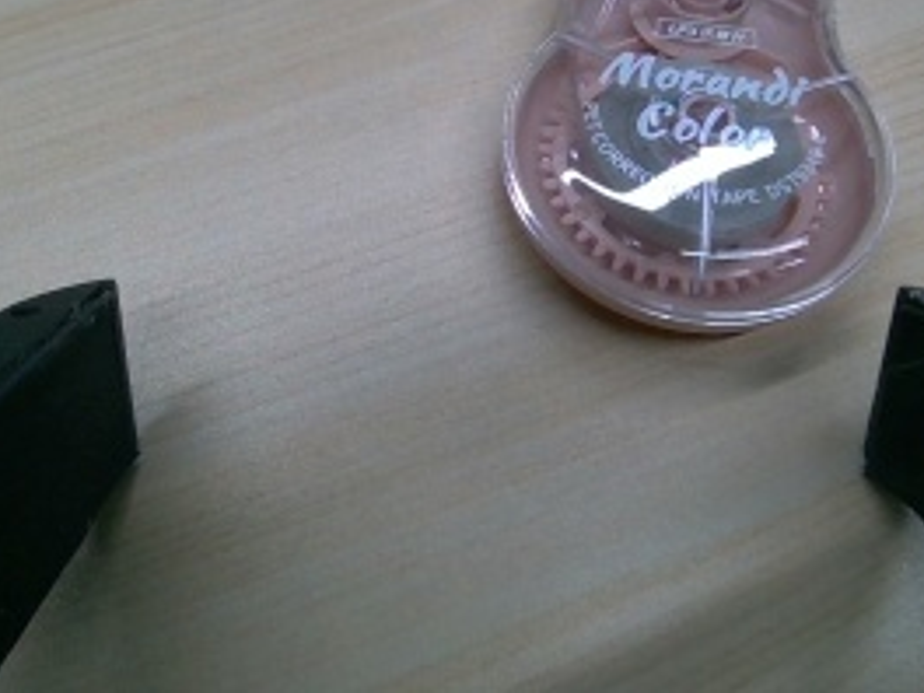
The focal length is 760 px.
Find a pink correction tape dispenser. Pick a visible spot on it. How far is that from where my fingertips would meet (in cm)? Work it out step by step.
Where the fingertips would meet: pixel (495, 324), depth: about 11.4 cm
Pink correction tape dispenser: pixel (701, 162), depth: about 9.9 cm
Ahead = object depth - fingertip depth = 9.9 - 11.4 = -1.5 cm
Right of the fingertips: about 2.6 cm
Down from the fingertips: about -2.2 cm
Straight-line distance = sqrt(ahead^2 + right^2 + down^2) = sqrt((-1.5)^2 + 2.6^2 + (-2.2)^2) = 3.7 cm
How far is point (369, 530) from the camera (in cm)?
9.3
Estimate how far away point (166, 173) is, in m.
0.116
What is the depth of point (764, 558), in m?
0.090
